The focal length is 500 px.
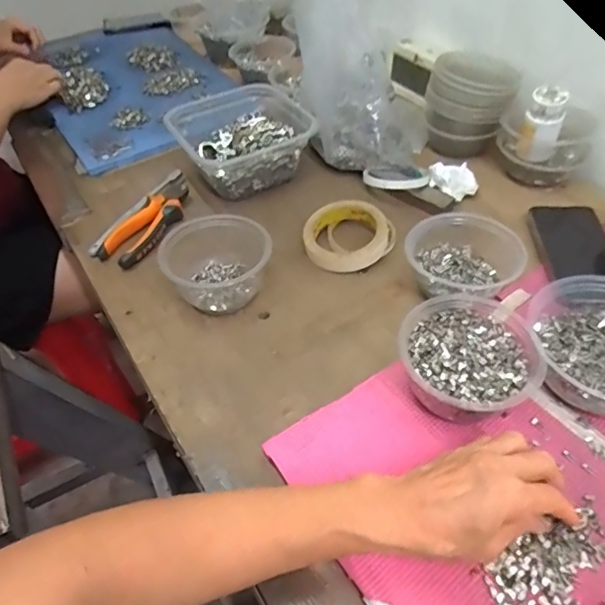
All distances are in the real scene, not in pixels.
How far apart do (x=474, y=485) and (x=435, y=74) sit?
0.54 metres

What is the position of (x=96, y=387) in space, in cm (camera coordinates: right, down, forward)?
(-54.8, 22.6, 133.1)

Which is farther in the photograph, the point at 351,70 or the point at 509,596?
the point at 351,70

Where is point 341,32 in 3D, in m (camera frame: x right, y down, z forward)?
(0.051, -0.354, 0.655)

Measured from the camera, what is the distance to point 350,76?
0.69 m

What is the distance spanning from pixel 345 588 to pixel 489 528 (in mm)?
116

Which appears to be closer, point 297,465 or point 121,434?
point 297,465

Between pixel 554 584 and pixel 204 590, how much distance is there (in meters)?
0.24

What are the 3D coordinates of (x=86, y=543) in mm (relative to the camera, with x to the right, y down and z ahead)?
(-132, 147, 304)

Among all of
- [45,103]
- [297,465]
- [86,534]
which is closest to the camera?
[86,534]

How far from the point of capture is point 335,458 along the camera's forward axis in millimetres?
417

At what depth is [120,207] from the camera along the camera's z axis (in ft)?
2.26

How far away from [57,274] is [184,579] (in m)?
0.64

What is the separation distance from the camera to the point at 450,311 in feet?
1.47

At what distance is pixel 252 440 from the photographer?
0.44m

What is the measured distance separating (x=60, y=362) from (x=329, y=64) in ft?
3.62

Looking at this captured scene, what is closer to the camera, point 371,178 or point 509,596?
point 509,596

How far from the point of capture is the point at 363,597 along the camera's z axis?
35.2 centimetres

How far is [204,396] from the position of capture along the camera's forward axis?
1.547 ft

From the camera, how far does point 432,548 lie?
1.041ft

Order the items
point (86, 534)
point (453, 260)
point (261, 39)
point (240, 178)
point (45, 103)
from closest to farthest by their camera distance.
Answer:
point (86, 534)
point (453, 260)
point (240, 178)
point (45, 103)
point (261, 39)

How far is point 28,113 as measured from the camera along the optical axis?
784 mm

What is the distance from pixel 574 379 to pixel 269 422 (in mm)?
258
